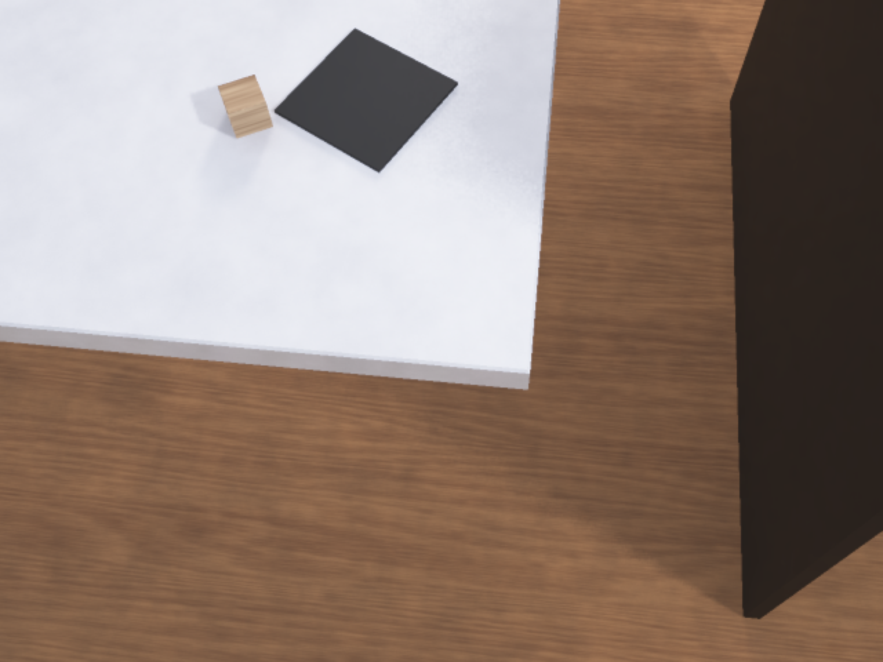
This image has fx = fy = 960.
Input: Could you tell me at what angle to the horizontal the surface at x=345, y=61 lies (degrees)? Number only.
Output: 0
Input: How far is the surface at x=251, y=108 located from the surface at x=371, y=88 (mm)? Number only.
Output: 94
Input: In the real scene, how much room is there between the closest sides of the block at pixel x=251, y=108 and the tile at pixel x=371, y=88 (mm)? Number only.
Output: 5
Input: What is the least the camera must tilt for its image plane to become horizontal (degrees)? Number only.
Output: 27
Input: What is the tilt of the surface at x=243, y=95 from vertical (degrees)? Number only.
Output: 90
